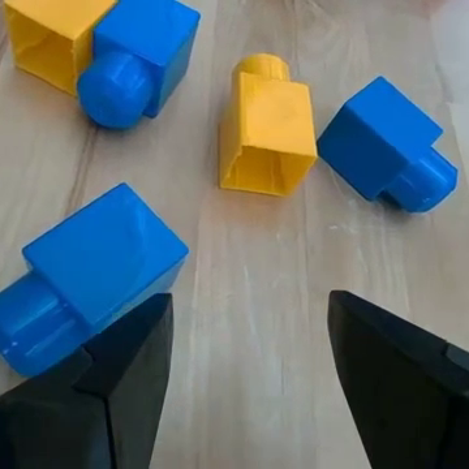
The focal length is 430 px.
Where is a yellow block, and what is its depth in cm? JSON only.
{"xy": [267, 134], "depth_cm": 15.9}
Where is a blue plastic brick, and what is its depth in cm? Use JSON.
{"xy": [143, 34], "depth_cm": 16.6}
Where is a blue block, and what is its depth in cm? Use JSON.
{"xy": [106, 259], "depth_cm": 12.3}
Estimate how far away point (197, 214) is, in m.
0.17
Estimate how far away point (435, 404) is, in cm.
6.3
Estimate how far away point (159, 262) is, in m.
0.13
